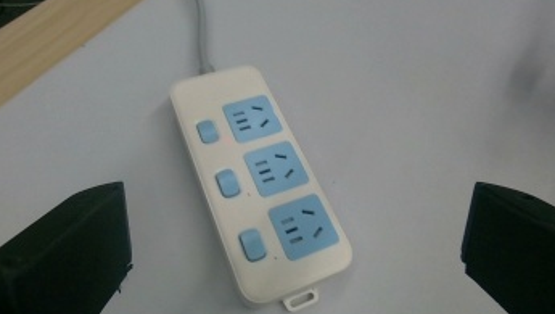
### At what distance from the camera does the spot at (309, 16) appear (inches)? Digits only.
13.8

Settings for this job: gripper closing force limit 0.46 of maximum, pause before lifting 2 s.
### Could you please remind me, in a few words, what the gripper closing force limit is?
0.46 of maximum

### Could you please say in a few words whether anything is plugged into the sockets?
Nothing; they are empty.

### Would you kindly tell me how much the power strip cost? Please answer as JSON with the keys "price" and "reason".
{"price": null, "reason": "The price can't be told from the photo."}

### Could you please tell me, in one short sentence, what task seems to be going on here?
The gripper seems to be positioned to pick up or handle the item on the table.

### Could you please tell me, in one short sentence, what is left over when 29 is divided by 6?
The remainder is 5.

### What's the spatial distance between the spot at (79, 256) and the spot at (74, 303) (inches)? Digits only.
0.3

### Of the spot at (79, 256) and the power strip located at (261, 184), which one is farther from the camera?
power strip located at (261, 184)

